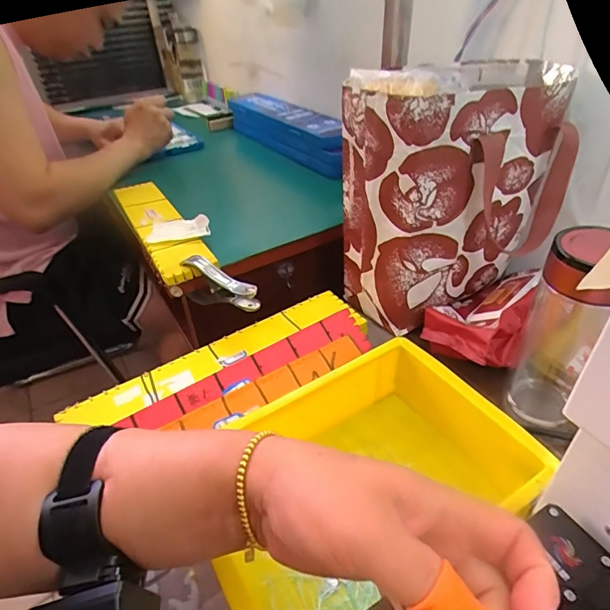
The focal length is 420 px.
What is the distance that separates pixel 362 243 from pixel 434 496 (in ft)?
1.205

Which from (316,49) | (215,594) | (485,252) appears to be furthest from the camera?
(316,49)

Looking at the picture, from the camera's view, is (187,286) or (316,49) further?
(316,49)

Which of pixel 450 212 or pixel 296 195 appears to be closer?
pixel 450 212

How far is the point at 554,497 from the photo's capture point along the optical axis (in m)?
0.263

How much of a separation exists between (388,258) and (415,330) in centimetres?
10.9

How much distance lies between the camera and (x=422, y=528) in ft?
0.618

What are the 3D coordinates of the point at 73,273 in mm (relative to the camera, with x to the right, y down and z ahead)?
(-531, -73, 975)

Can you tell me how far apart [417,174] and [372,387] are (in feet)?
0.733

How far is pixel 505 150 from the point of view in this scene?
0.425m

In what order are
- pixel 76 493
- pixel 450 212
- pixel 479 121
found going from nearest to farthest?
pixel 76 493
pixel 479 121
pixel 450 212

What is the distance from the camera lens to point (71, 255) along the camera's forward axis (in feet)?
3.119

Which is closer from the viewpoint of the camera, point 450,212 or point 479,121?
point 479,121

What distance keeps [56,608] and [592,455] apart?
30.5 cm

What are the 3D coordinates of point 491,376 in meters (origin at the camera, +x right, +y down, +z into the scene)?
(0.214, 0.082, 0.487)

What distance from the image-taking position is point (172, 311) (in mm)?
993

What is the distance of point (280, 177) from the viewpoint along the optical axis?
1.054 m

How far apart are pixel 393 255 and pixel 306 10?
72.8 centimetres

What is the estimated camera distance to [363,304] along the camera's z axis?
57.1 cm

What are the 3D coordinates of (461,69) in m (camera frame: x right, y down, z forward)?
(0.193, -0.292, 0.525)

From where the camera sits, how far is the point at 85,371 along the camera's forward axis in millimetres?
1046

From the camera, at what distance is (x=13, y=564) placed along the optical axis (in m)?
0.247

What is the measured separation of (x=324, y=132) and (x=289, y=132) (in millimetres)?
85
